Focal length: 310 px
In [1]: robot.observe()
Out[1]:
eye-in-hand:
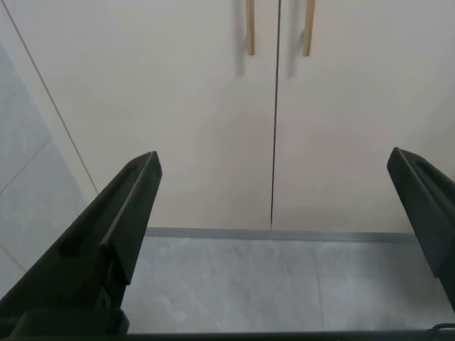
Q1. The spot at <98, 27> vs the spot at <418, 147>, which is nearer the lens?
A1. The spot at <98, 27>.

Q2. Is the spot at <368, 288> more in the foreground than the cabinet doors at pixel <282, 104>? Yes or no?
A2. No.

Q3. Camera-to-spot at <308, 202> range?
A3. 27.2 inches.

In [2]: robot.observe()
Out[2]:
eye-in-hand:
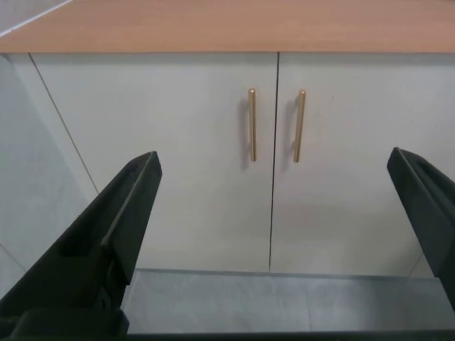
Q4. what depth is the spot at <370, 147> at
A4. 22.4 inches.

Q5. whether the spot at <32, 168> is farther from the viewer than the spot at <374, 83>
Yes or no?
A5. Yes.

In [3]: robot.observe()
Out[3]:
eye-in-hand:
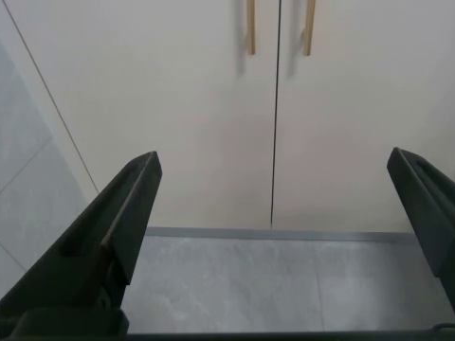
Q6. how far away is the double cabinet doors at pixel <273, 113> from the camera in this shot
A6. 21.6 inches.

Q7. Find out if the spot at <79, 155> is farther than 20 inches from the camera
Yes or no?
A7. Yes.

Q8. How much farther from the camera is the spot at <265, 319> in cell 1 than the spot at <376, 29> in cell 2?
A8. 7.8 inches.

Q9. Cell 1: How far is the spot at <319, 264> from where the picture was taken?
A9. 31.2 inches.

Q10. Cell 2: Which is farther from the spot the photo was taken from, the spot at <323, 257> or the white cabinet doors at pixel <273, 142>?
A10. The spot at <323, 257>.

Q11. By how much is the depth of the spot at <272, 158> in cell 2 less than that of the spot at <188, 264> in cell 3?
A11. 8.6 inches.

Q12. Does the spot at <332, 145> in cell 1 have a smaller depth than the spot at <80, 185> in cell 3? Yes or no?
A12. Yes.

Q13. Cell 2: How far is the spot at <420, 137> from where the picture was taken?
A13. 21.3 inches.

